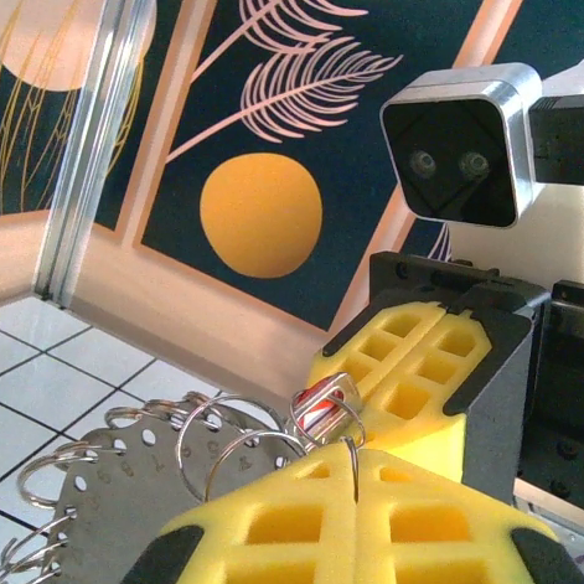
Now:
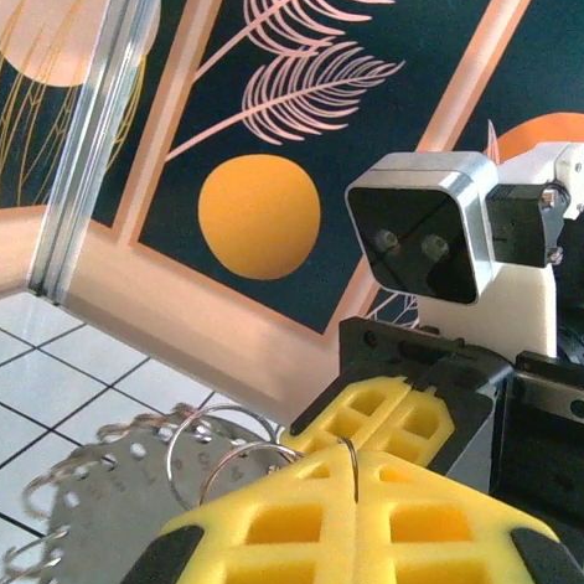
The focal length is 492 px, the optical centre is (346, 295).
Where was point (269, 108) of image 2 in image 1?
[268, 106]
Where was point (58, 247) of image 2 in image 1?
[62, 251]
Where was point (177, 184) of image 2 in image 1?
[179, 185]
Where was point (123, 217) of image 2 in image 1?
[125, 220]
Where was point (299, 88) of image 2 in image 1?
[297, 85]
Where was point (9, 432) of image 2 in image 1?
[19, 436]
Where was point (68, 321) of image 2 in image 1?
[75, 325]
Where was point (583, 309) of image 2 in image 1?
moved
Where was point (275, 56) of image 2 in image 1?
[273, 54]
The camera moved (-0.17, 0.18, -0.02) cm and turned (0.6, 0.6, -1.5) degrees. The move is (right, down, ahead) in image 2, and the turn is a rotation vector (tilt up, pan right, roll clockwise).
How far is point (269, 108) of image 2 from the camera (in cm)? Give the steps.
In image 1: (268, 106)
Lens distortion: small
Corrected for the turn = (268, 106) rotated by (-0.6, -0.6, 1.5) degrees = (268, 110)
Parallax in y = 110 - 108 = 2 px, too small to triangulate
Depth by eye ≈ 65.3 cm
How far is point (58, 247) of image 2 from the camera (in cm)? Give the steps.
In image 1: (62, 251)
Lens distortion: small
Corrected for the turn = (62, 251) rotated by (-0.6, -0.6, 1.5) degrees = (57, 248)
Parallax in x = 57 - 58 = -1 px, too small to triangulate
Depth by eye ≈ 71.6 cm
